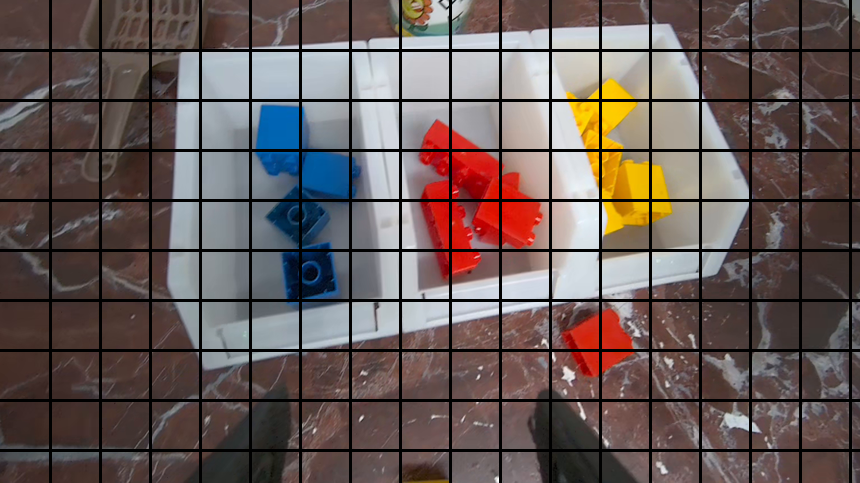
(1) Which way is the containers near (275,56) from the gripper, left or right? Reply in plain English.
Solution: Left for the containers near (275,56).
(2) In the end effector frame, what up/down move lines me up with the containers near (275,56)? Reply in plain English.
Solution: Go 52 mm up.
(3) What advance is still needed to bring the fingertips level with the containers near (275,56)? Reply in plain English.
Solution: Around 203 mm forward.
